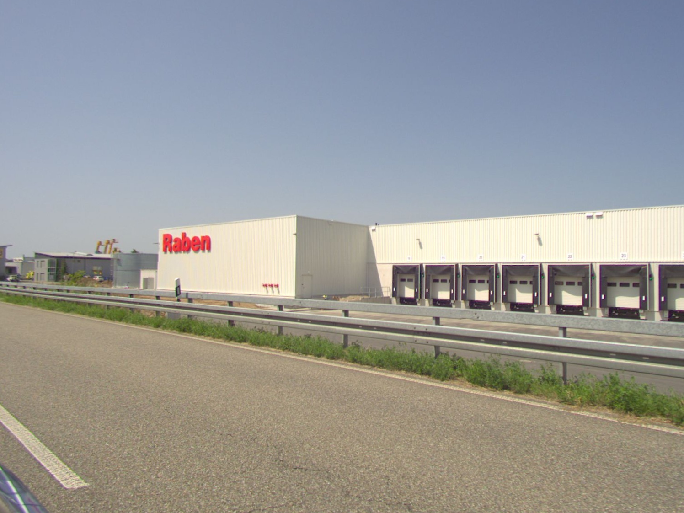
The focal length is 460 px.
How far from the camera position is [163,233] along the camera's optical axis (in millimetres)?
58432

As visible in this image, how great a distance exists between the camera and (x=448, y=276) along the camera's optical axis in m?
44.7

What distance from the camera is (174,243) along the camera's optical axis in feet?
185

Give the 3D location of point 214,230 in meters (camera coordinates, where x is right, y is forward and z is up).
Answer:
(-14.02, 51.48, 2.84)

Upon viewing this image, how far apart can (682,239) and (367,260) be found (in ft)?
96.0

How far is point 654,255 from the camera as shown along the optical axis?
33.1m

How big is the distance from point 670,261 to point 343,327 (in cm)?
2479

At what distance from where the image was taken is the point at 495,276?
40.6 m

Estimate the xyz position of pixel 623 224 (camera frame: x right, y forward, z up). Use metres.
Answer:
(22.17, 34.54, 2.44)

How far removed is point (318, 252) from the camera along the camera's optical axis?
149 ft

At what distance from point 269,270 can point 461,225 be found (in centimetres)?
1924

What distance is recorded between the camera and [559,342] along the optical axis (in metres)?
21.5

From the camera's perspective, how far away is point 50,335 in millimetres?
11396

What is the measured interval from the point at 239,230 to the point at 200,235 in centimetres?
728

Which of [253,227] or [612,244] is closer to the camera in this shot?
[612,244]

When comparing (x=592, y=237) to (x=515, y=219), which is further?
(x=515, y=219)

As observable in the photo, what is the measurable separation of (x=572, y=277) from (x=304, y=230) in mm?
24153

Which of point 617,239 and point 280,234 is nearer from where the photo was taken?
point 617,239

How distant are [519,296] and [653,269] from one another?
10568 millimetres

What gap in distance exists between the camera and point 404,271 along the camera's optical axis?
46798 mm

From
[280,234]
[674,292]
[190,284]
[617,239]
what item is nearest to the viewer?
[674,292]

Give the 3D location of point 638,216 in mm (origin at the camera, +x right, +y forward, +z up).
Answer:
(22985, 33875, 3062)

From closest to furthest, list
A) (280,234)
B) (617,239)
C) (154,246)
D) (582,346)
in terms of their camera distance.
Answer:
1. (582,346)
2. (617,239)
3. (280,234)
4. (154,246)
